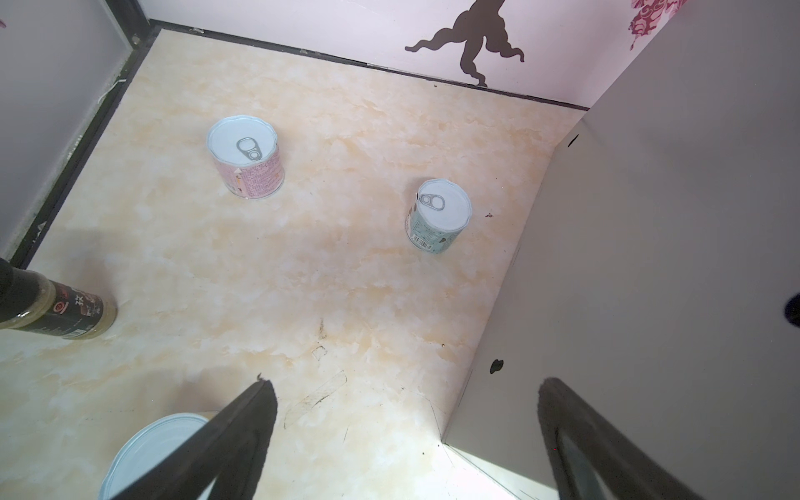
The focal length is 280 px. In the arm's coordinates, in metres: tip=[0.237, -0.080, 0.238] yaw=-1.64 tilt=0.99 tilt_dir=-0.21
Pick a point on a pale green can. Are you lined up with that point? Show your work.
Pale green can: pixel (440, 217)
Where the gripper would land if lowered vertically: (358, 405)
Error right in the image ≈ 0.085 m
Error up in the image ≈ 0.189 m
Image right, in the arm's axes = (cos(yaw), sin(yaw)) = (cos(-1.64), sin(-1.64)) = (-0.069, -0.998)
Image up, in the arm's axes = (-sin(yaw), cos(yaw)) = (0.998, -0.069)
Move = error right * image right + error up * image up = 0.085 * (-0.069, -0.998) + 0.189 * (0.998, -0.069) = (0.183, -0.098) m
Target = tip + move = (0.237, -0.080) + (0.183, -0.098) = (0.420, -0.178) m
Distance to move = sqrt(0.183^2 + (-0.098)^2) = 0.208 m
Lined up (within 0.02 m)? 0.208 >= 0.02, so no
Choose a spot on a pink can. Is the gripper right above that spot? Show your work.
Pink can: pixel (246, 157)
Where the gripper would land if lowered vertically: (358, 405)
Error right in the image ≈ -0.146 m
Error up in the image ≈ 0.232 m
Image right, in the arm's axes = (cos(yaw), sin(yaw)) = (cos(-1.64), sin(-1.64)) = (-0.069, -0.998)
Image up, in the arm's axes = (-sin(yaw), cos(yaw)) = (0.998, -0.069)
Move = error right * image right + error up * image up = -0.146 * (-0.069, -0.998) + 0.232 * (0.998, -0.069) = (0.242, 0.130) m
Target = tip + move = (0.237, -0.080) + (0.242, 0.130) = (0.479, 0.050) m
Distance to move = sqrt(0.242^2 + 0.130^2) = 0.275 m
Lined up (within 0.02 m)? 0.275 >= 0.02, so no
